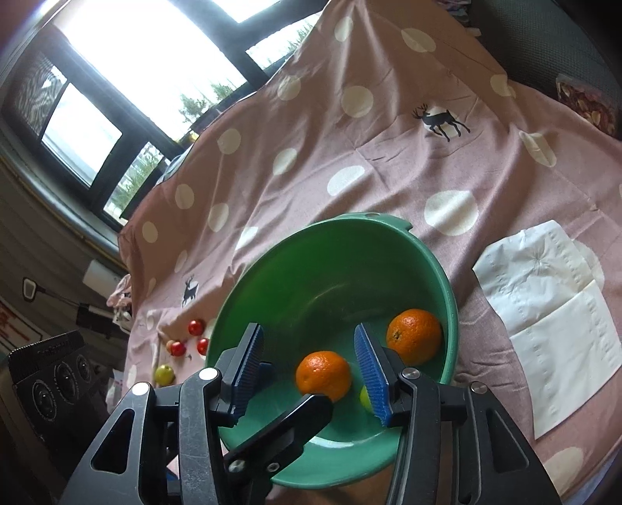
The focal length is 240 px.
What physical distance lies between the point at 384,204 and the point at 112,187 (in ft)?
4.947

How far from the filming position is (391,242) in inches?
6.61

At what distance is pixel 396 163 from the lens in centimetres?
31.6

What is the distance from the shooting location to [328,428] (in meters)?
0.173

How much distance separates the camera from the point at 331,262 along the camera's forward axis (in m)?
0.229

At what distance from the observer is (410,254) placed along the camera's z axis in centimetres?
15.2

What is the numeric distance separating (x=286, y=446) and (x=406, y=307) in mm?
154

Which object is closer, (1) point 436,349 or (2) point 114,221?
(1) point 436,349

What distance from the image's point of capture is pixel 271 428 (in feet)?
0.255

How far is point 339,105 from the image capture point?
39.7cm

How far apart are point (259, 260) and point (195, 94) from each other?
1265 mm

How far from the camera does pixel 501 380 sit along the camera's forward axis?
0.118 meters

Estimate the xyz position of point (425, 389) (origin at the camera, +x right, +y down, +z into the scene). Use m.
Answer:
(0.038, 0.041, 0.065)

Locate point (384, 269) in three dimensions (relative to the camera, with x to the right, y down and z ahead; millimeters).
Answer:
(64, 3, 199)

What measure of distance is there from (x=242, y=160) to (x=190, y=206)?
0.204 meters

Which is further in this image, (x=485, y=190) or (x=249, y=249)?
(x=249, y=249)

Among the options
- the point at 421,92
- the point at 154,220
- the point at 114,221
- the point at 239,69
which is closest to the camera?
the point at 421,92
